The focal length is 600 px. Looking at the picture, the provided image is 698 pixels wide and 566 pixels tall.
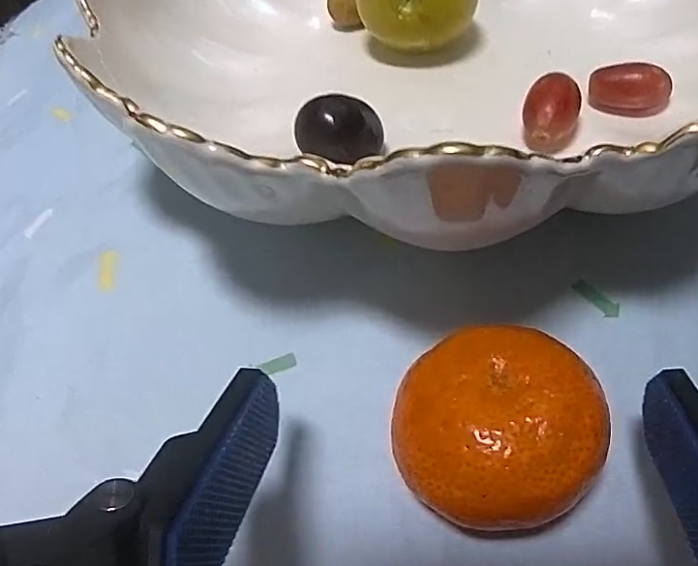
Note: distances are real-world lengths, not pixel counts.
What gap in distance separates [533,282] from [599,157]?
0.194 feet

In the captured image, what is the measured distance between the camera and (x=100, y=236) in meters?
0.198

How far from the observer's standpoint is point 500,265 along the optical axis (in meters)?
0.164

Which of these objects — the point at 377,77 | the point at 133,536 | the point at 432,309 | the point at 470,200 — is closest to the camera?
the point at 133,536

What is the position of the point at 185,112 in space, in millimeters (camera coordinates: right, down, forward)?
(-56, -55, 187)

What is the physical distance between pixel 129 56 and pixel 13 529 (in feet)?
0.528

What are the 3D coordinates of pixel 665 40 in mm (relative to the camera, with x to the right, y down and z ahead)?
(129, -100, 205)

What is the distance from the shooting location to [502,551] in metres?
0.117

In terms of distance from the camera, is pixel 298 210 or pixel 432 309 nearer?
pixel 298 210

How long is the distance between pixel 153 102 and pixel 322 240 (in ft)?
0.229

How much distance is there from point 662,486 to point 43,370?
6.87 inches

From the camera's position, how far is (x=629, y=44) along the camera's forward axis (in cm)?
21.1

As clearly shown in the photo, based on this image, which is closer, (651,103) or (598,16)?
(651,103)

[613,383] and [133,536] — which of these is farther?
[613,383]

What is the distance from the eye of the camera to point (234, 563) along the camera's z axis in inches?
4.95

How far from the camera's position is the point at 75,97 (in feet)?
0.854

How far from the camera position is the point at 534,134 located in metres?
0.175

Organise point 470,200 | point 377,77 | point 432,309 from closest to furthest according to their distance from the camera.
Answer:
point 470,200 → point 432,309 → point 377,77

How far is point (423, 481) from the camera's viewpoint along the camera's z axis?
10.9 centimetres

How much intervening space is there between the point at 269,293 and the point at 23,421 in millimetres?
87

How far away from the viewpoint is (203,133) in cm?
18.4

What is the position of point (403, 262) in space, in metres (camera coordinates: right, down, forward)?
(0.016, -0.006, 0.171)

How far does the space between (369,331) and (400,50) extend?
11.7cm
